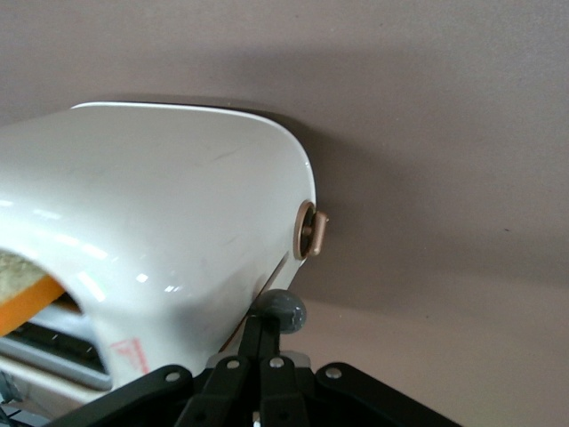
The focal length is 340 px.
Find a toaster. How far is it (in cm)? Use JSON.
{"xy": [166, 213], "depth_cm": 13.3}
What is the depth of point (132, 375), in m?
0.145
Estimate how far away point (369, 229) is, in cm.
25.7
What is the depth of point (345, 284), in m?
0.288
